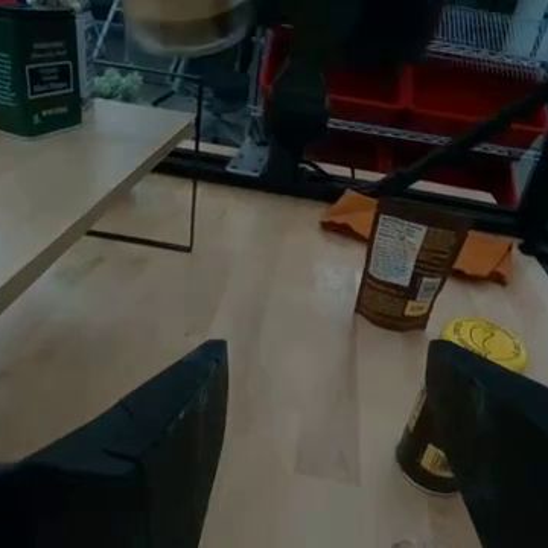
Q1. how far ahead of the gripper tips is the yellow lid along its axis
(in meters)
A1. ~0.157 m.

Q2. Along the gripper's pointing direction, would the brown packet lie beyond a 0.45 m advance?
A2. No.

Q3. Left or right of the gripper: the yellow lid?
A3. Right.

